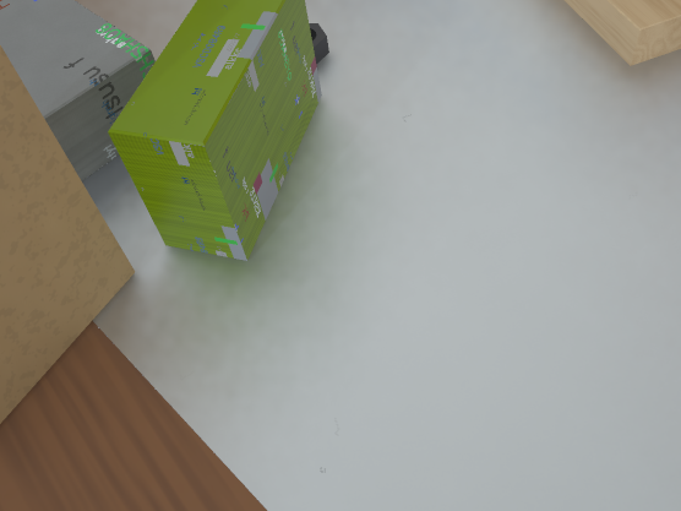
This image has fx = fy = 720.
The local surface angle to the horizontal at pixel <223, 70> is 0 deg.
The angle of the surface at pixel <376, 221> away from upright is 90 deg.
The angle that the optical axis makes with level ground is 54 deg.
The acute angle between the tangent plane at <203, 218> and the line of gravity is 0 deg.
